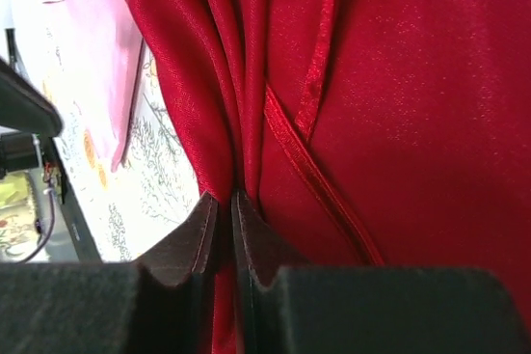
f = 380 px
Sideways move to line up with the cloth at (348, 58), please.
Best guess: 1.3 inches right.

What's the distance to the cloth at (348, 58) from the camera position?
I'd say 4.0 inches.

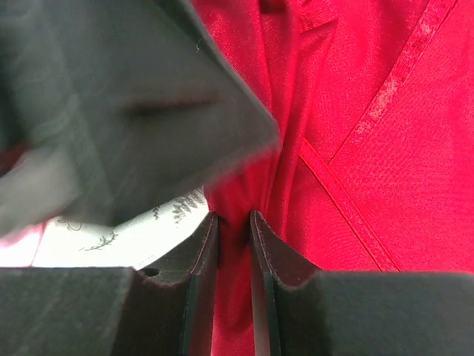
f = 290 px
Sideways move to line up with the cloth at (364, 81), please.
Best guess: 2.5 inches right.

What's the distance to the cloth at (364, 81) from the camera position?
I'd say 5.6 inches.

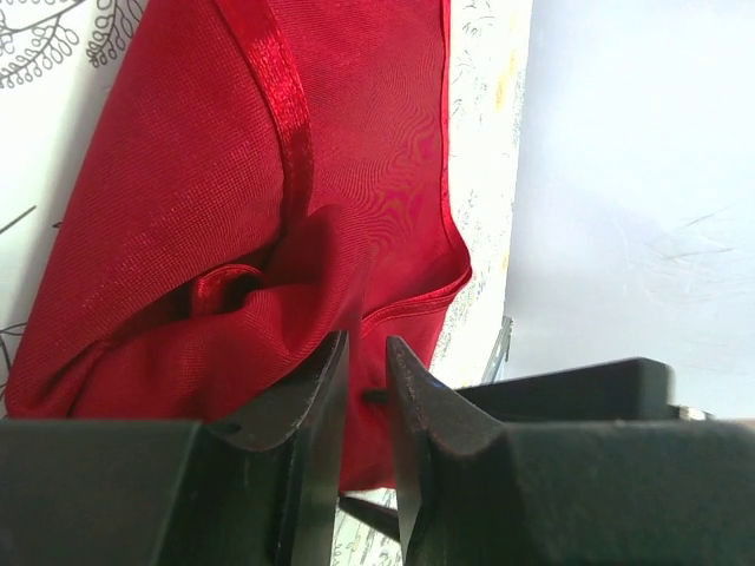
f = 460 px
Sideways move to line up with the cloth at (257, 211), please.
Best guess: 1.0 inches left.

What's the distance to the cloth at (257, 211) from the camera position?
I'd say 4.4 inches.

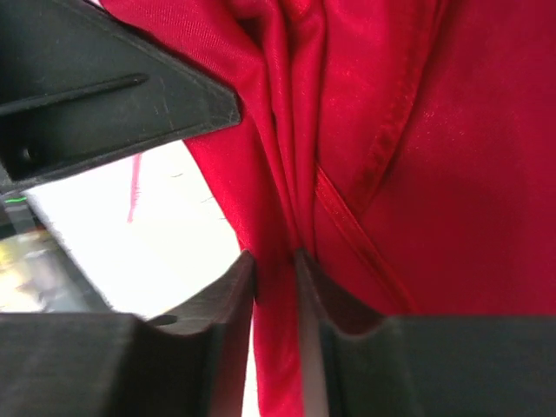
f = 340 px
Sideways move to line up with the cloth at (391, 151), please.
Best guess: 1.5 inches right.

What's the distance to the cloth at (391, 151) from the camera position?
I'd say 4.3 inches.

